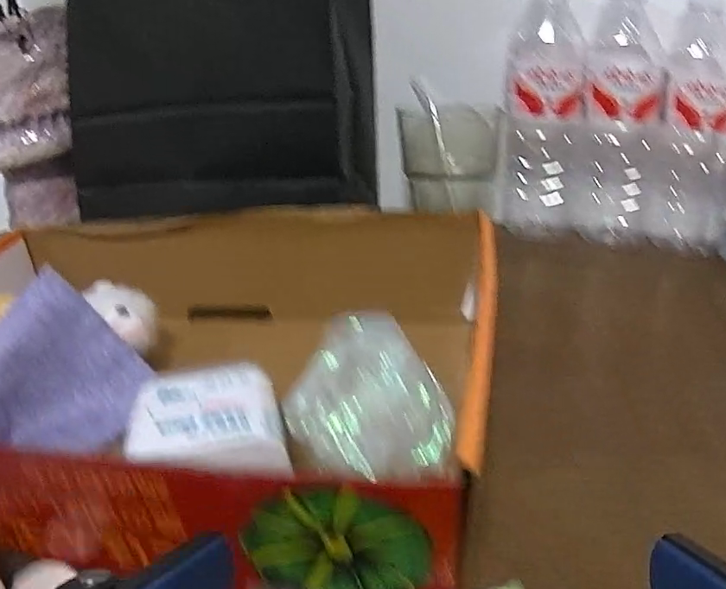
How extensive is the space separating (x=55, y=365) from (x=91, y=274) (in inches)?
5.66

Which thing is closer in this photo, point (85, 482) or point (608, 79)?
point (85, 482)

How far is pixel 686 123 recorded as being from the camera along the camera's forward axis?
17.67 inches

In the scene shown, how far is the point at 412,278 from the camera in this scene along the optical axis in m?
0.385

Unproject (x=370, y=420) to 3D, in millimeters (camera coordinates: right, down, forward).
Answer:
(2, 47, 236)

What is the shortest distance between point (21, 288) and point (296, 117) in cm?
23.6

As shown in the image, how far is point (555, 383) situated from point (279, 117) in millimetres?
287

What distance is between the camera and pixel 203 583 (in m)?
0.112

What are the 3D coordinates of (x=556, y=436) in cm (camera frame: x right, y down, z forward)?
(9.0, 6.6, 28.6)

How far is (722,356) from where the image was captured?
13.47 inches

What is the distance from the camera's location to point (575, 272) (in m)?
0.463

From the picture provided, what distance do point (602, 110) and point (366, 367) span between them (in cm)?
33.8

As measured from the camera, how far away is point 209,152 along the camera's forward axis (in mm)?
502

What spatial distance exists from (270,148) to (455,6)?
0.666ft

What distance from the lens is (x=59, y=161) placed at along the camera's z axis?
0.573 meters

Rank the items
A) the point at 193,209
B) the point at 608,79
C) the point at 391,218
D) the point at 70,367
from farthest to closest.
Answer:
the point at 193,209
the point at 608,79
the point at 391,218
the point at 70,367

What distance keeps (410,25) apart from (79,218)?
365 mm

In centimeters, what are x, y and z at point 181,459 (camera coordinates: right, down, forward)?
(-6.5, 5.6, 21.7)

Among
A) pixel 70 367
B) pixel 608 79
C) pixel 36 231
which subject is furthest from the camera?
pixel 608 79

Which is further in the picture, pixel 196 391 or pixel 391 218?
pixel 391 218

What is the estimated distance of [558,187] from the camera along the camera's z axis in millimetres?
516

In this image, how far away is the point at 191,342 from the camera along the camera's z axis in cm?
39.0

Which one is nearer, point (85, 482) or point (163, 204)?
point (85, 482)
